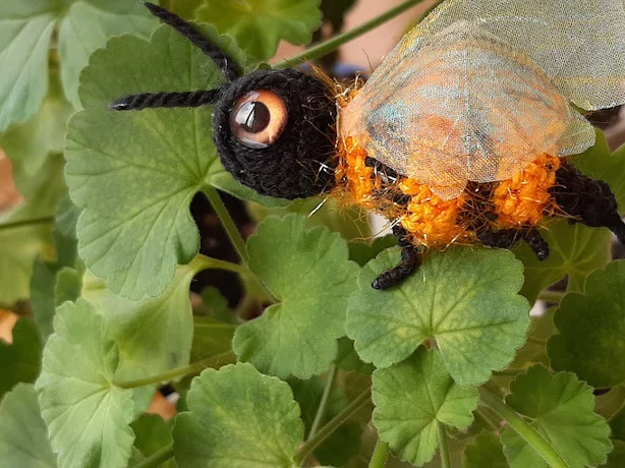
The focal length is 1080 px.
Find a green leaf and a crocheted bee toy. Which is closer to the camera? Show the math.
Green leaf: at (141, 163), depth ≈ 25.4 cm
Crocheted bee toy: at (454, 113), depth ≈ 21.8 cm
Depths: 21.8 < 25.4
Closer to the camera: crocheted bee toy
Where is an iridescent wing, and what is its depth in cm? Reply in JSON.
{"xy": [514, 73], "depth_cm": 22.0}
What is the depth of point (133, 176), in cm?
25.4
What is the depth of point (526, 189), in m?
0.222
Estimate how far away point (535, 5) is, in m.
0.224
